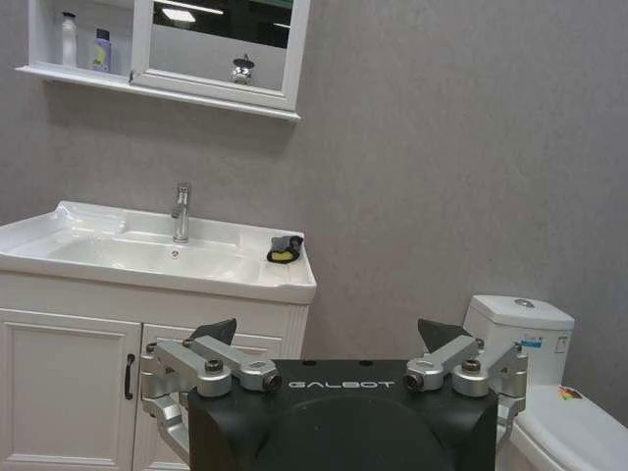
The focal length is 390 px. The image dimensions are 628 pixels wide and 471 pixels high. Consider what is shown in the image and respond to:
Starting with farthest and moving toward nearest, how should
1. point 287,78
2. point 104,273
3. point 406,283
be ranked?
point 406,283, point 287,78, point 104,273

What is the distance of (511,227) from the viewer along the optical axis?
1267 millimetres

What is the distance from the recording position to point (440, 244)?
1270 mm

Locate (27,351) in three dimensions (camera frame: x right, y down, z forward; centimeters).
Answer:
(-60.5, 24.5, 81.8)

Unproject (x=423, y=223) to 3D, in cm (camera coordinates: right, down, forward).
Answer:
(37.8, -5.0, 125.6)

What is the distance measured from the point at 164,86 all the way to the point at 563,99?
1.186 meters

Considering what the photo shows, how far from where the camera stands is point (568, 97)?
1167 mm

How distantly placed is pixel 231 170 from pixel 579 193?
3.720 ft

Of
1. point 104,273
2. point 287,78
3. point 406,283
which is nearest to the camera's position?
point 104,273

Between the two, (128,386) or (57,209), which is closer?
(128,386)

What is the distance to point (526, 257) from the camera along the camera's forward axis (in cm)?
129.1

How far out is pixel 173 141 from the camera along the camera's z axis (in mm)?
1160

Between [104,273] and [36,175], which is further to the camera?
[36,175]

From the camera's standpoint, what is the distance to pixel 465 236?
1274 mm

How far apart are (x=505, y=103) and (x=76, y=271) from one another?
124.5cm

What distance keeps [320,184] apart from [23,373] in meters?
0.900

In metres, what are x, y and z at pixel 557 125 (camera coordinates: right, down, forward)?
(0.782, -0.356, 1.185)

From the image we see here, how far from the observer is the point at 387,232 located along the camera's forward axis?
1264 mm

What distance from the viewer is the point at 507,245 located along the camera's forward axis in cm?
128.3

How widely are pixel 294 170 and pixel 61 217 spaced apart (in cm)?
70.3

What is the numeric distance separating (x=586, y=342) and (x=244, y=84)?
147.1cm

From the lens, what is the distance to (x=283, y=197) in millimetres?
1226
